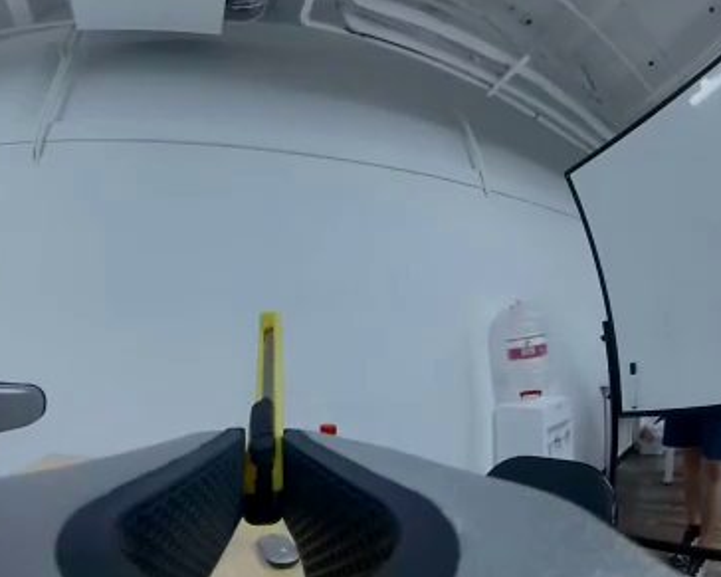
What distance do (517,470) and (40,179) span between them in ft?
6.584

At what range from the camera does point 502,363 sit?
1464 millimetres

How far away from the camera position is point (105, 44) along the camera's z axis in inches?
39.61

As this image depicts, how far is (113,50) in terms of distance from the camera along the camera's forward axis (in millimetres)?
1023

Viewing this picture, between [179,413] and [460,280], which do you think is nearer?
[179,413]

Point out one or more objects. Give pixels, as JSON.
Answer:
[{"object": "utility knife", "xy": [268, 367]}]

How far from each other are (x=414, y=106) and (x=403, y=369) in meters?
1.604

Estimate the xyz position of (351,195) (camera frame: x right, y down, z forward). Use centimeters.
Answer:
(-3.0, -43.5, 139.4)

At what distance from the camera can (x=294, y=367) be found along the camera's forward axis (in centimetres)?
107.7

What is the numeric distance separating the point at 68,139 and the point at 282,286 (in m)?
1.209

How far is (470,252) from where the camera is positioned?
5.399 feet

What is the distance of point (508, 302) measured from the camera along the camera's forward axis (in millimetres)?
1690

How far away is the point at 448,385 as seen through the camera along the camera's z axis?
1.375 metres

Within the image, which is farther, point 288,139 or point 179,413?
point 288,139

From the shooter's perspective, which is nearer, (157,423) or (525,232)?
(157,423)

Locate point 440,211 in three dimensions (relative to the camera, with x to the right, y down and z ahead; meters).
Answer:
(0.436, -0.405, 1.627)

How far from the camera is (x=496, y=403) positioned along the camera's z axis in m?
1.469

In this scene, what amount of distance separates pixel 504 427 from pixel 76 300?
1.908 metres
